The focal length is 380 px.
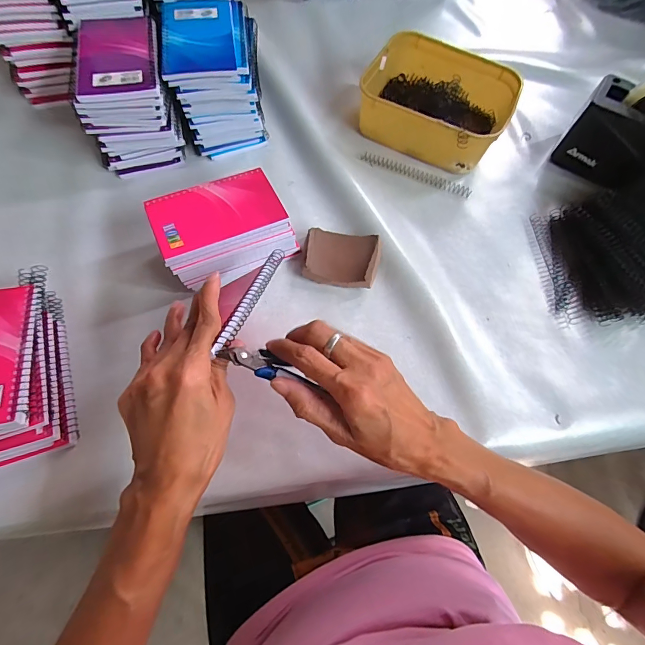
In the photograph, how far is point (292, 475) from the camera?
1.171 feet

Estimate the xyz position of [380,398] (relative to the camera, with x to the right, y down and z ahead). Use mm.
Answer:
(38, 49, 244)

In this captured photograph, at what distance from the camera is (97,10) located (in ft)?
1.48

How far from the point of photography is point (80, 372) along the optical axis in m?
0.38

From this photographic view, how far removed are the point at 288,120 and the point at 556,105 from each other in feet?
1.51

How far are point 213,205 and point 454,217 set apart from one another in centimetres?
30.9

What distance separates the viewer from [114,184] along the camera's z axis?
0.49 m

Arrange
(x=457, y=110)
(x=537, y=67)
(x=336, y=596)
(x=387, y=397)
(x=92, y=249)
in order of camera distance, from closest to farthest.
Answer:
(x=387, y=397), (x=336, y=596), (x=92, y=249), (x=457, y=110), (x=537, y=67)

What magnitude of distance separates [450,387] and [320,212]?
0.858ft

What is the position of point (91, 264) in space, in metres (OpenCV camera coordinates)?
(-0.266, -0.067, 0.437)

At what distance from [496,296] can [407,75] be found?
1.280 ft

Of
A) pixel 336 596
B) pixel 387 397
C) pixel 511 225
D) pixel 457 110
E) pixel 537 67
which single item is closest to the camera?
pixel 387 397

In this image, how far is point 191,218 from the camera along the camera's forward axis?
0.39 metres

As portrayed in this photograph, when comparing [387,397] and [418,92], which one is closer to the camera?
[387,397]

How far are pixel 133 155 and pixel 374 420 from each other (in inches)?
17.77

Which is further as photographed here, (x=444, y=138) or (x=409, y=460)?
(x=444, y=138)

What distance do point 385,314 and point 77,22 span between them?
1.669 feet

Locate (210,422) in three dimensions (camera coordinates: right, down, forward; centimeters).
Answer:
(-7.4, 6.6, 25.0)

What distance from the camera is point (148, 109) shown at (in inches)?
16.87

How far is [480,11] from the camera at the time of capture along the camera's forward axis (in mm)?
1038

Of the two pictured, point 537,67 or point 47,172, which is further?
point 537,67

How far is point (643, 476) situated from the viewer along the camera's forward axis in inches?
47.77

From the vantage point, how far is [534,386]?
0.41 metres
